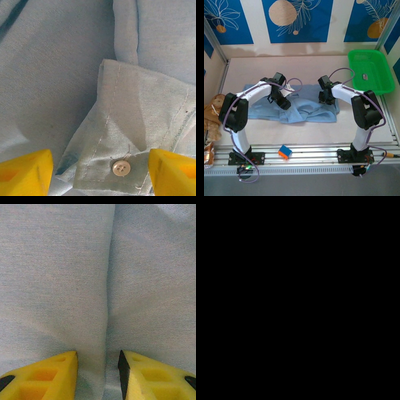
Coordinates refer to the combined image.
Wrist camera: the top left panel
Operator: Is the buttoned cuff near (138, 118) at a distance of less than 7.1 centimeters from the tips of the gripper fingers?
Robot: yep
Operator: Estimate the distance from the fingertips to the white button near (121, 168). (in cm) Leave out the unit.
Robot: 1.3
